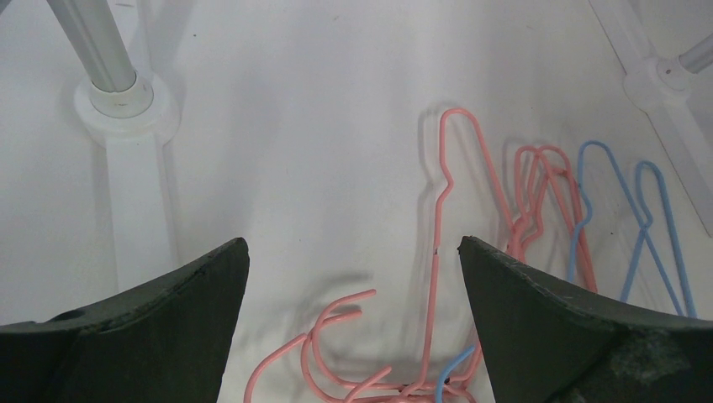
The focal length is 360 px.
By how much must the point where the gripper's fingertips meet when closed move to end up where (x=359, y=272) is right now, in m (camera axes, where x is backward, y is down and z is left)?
(-0.107, 0.031, -0.002)

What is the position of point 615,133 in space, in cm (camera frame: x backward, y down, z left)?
(-36.9, -7.2, -26.5)

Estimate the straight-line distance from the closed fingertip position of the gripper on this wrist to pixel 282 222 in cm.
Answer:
12.1

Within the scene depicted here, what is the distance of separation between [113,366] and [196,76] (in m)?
0.271

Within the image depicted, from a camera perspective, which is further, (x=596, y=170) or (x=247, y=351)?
(x=596, y=170)

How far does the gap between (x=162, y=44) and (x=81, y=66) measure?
0.199 ft

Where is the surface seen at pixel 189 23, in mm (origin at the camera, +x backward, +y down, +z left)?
(-305, -153, 144)

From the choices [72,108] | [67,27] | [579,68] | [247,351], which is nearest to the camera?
[67,27]

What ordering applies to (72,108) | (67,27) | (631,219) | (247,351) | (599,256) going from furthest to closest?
1. (631,219)
2. (599,256)
3. (72,108)
4. (247,351)
5. (67,27)

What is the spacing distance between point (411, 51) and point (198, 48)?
19.3cm

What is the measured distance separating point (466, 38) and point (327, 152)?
0.208 metres

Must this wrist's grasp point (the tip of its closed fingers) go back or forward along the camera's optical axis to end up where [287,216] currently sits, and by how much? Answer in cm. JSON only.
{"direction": "forward", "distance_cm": 11.1}

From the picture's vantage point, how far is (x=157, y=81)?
9.85 inches

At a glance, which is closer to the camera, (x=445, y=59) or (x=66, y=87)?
(x=66, y=87)

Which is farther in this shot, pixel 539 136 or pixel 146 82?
pixel 539 136

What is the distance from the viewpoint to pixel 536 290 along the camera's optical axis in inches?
3.46

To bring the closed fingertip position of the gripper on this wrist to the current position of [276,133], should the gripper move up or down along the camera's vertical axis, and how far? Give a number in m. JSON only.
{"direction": "up", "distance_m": 0.073}

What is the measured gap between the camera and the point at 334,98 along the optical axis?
1.011ft

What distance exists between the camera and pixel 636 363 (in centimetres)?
5.6

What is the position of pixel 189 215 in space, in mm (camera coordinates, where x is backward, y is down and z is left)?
(-246, 8, 115)

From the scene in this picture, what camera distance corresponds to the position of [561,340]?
76 millimetres

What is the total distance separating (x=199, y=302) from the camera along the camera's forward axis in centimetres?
10.2

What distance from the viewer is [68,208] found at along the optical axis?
230mm

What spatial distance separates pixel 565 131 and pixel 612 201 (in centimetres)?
7.9

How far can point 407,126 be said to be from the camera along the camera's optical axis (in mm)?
314

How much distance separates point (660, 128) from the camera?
0.378 metres

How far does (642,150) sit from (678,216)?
7.2 cm
